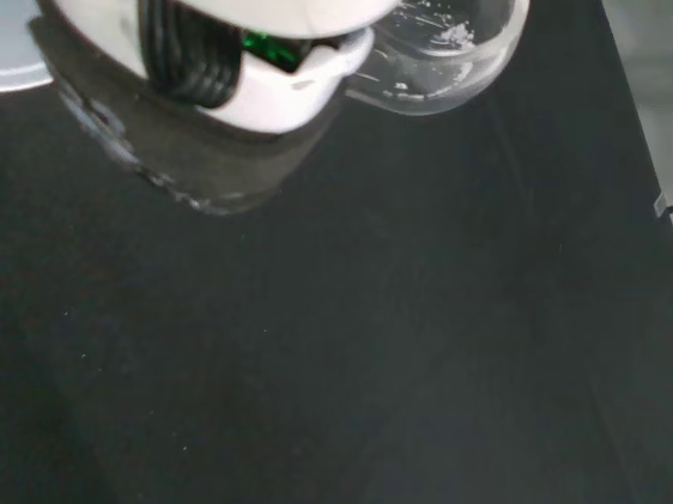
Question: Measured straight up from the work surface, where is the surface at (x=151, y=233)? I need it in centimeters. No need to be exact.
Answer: Roughly 0 cm.

